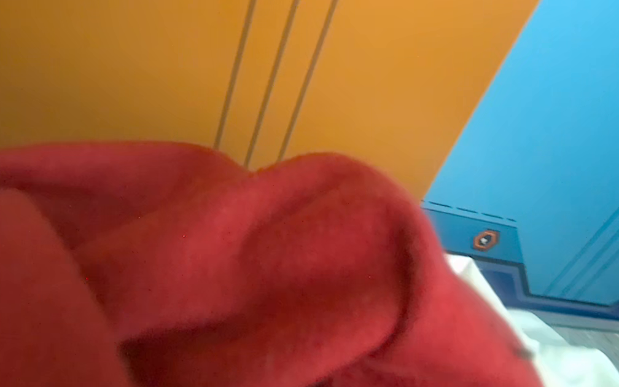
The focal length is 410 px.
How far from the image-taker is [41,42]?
38.5 cm

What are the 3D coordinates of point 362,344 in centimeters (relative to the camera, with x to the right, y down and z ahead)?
(1.0, 2.6, 8.2)

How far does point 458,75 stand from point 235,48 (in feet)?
0.800

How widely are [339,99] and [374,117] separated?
0.048 meters

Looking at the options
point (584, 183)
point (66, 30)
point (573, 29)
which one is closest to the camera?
point (66, 30)

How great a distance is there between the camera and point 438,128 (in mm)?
483

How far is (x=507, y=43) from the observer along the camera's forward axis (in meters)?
0.418

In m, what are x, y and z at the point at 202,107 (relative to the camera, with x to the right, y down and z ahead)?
(-0.111, -0.088, 0.441)

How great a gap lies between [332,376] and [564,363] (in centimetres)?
52.2

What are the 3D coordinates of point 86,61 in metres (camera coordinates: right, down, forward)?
(-0.210, -0.120, 0.399)

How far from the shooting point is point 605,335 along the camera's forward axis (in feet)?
2.375

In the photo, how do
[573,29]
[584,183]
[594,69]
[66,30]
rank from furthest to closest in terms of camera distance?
[584,183], [594,69], [573,29], [66,30]

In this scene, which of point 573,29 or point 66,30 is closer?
point 66,30

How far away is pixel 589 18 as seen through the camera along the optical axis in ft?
1.330

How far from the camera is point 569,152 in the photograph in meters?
0.524

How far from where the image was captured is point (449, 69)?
1.422 ft

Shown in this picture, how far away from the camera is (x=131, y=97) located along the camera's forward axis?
0.426m

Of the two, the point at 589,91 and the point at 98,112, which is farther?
the point at 589,91

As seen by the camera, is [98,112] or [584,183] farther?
[584,183]

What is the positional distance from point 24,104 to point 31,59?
0.049m

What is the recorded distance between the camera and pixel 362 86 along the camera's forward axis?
0.439 meters

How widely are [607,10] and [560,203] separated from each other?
0.275 metres

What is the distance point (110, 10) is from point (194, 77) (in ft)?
0.293
